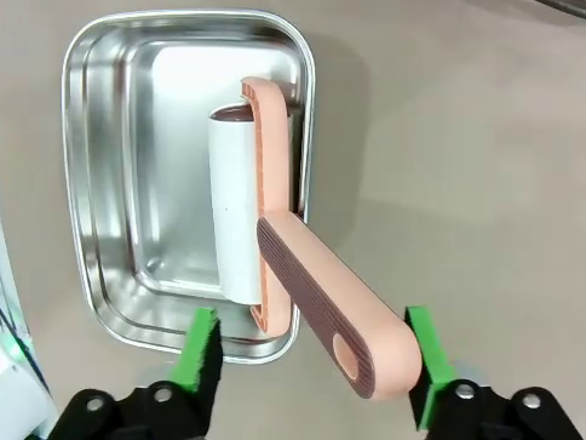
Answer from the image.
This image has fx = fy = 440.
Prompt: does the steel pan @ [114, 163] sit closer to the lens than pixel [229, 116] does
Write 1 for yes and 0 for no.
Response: 0

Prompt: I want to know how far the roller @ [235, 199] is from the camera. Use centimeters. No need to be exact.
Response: 22 cm

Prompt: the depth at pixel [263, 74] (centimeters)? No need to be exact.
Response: 24 cm

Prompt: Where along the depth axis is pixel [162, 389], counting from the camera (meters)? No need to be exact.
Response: 0.10 m

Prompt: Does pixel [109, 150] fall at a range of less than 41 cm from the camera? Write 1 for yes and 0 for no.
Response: 1

